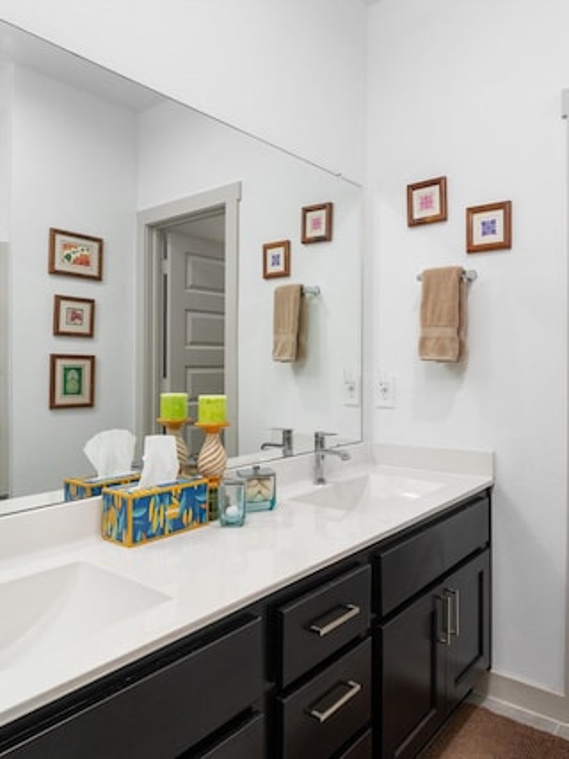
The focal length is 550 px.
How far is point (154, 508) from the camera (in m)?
1.25
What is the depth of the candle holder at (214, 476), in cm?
148.2
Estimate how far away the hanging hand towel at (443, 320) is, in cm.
195.4
